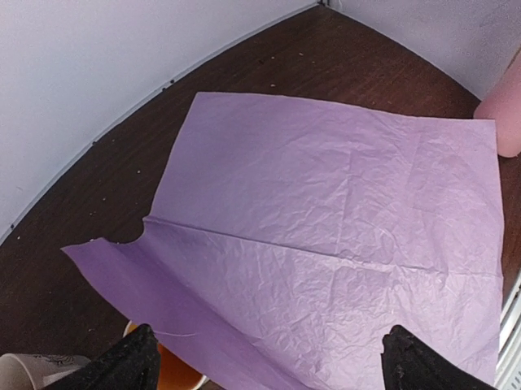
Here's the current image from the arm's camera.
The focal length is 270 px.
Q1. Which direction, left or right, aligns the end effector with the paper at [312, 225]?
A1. right

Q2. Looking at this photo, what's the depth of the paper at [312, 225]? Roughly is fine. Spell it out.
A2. three hundred sixty-three millimetres

